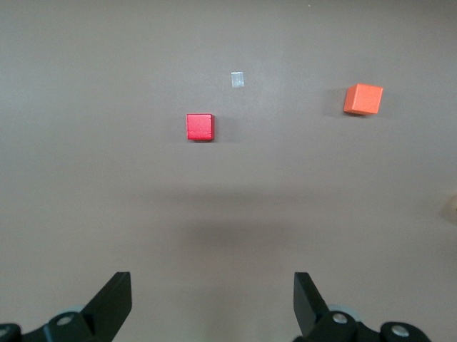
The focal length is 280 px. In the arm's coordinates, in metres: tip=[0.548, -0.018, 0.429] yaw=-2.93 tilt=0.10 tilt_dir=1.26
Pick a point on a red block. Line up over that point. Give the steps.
Red block: at (201, 124)
Spot straight below the gripper: (236, 167)
Gap right in the picture ≈ -0.064 m
Gap up in the picture ≈ 0.092 m
Picture right, in the arm's axes = (cos(yaw), sin(yaw)) = (cos(-2.93), sin(-2.93)) = (-0.978, -0.210)
Picture up, in the arm's axes = (-sin(yaw), cos(yaw)) = (0.210, -0.978)
Move = gap right × picture right + gap up × picture up = -0.064 × (-0.978, -0.210) + 0.092 × (0.210, -0.978) = (0.082, -0.077) m
Goal = tip + move = (0.548, -0.018) + (0.082, -0.077) = (0.630, -0.095) m
Length of the move = √(0.082² + (-0.077)²) = 0.112 m
Lined up before moving (within 0.02 m)? 0.112 ≥ 0.02, so no
